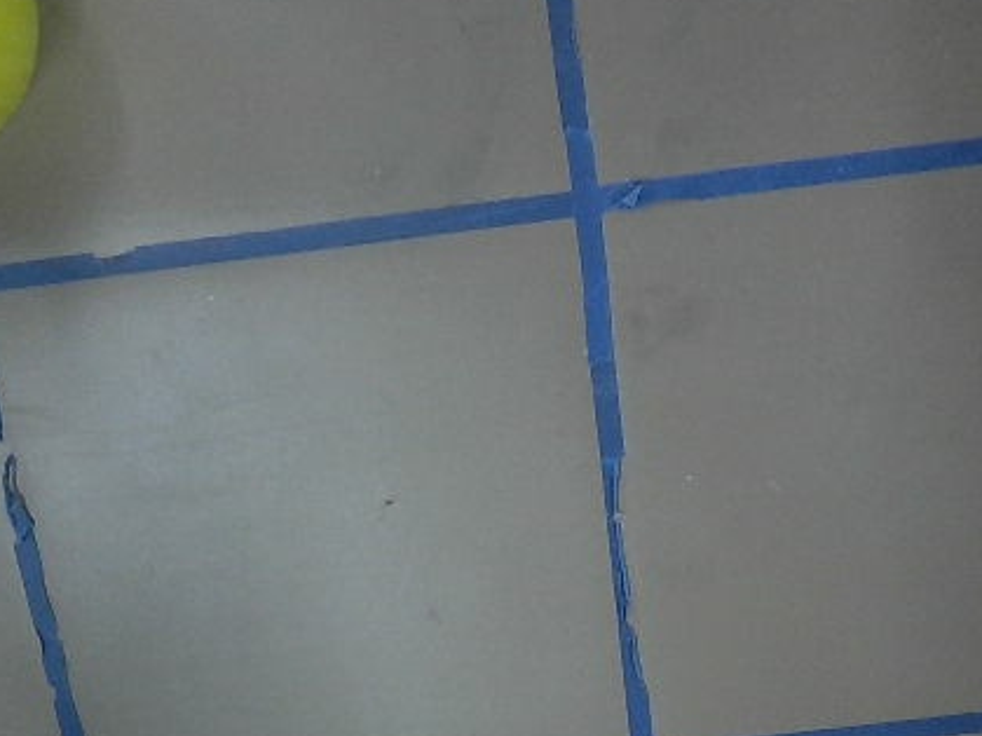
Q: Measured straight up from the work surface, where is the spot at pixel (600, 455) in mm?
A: Its height is 0 millimeters.
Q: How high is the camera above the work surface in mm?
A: It's 427 millimeters up.
